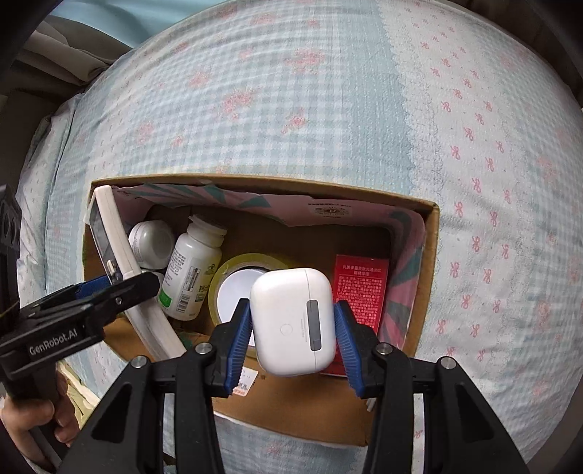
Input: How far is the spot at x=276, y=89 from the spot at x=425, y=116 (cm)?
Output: ~17.2 centimetres
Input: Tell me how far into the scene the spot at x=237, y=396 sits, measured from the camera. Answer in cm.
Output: It's roughly 14.5 centimetres from the lens.
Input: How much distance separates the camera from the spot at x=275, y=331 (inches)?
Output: 4.1 inches, roughly.
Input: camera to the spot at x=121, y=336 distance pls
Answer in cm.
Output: Roughly 18.0 centimetres from the viewpoint.
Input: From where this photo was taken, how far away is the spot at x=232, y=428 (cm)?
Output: Roughly 22.5 centimetres from the viewpoint.
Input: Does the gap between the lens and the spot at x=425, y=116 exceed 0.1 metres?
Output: Yes.
